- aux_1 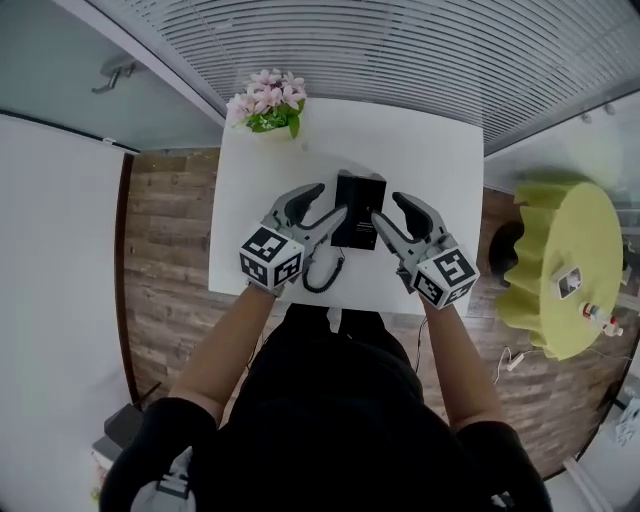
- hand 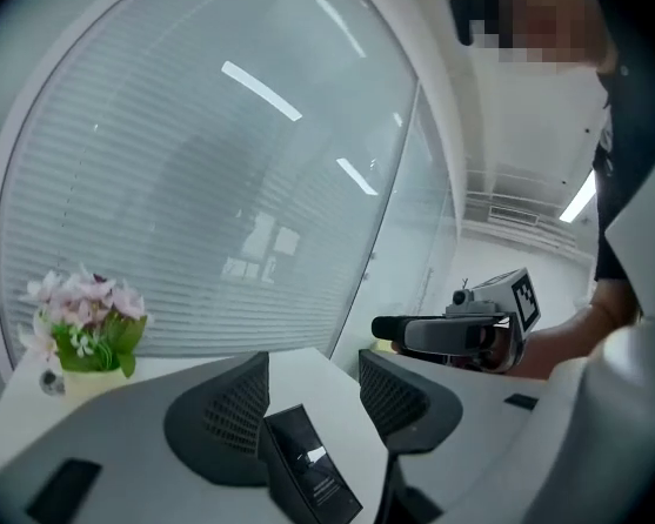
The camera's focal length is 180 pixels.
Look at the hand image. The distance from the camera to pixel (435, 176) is 124.4 centimeters.
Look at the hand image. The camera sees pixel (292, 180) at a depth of 43.1 centimeters.
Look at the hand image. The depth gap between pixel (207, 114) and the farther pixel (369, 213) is 46.2 centimeters.
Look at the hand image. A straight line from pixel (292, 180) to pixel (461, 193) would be 290.0 centimeters long.
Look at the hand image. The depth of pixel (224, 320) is 39.0 centimeters.
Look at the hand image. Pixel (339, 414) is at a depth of 34.9 centimeters.
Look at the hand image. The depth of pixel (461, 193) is 225.4 centimeters.
